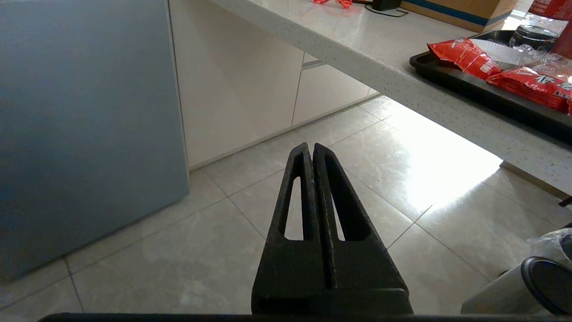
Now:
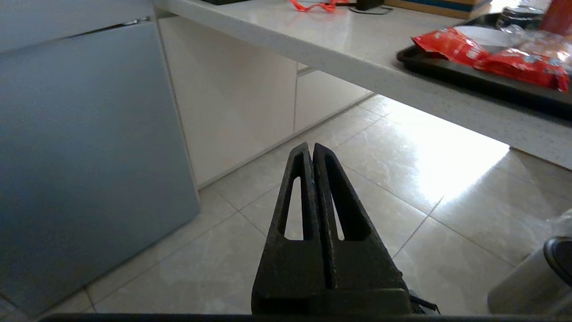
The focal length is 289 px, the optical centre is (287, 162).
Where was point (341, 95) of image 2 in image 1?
[343, 93]
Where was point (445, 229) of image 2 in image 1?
[428, 238]
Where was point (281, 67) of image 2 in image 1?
[287, 58]
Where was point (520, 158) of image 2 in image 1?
[509, 177]
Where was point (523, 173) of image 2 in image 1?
[509, 192]
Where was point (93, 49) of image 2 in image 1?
[97, 14]
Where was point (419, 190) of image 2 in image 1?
[408, 196]
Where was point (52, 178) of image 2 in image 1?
[41, 142]
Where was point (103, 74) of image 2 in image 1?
[105, 41]
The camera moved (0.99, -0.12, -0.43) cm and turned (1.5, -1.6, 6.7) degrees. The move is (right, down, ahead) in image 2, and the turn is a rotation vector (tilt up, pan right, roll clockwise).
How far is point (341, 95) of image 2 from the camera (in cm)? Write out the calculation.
In image 1: (343, 93)
Lens distortion: small
Corrected for the turn = (343, 93) rotated by (-1.5, 1.6, -6.7) degrees = (343, 94)
Shift in x = 343 - 341 = 2 px, too small to triangulate
Depth by eye ≈ 167.0 cm
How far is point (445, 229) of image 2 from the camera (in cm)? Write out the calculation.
In image 1: (428, 238)
Lens distortion: small
Corrected for the turn = (428, 238) rotated by (-1.5, 1.6, -6.7) degrees = (448, 229)
Shift in x = 448 - 445 = 3 px, too small to triangulate
Depth by eye ≈ 119.9 cm
